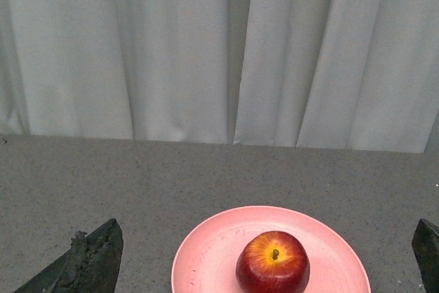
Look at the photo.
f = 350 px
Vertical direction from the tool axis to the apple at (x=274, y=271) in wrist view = down
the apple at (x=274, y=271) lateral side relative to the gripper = right
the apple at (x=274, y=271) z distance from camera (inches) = 13.9
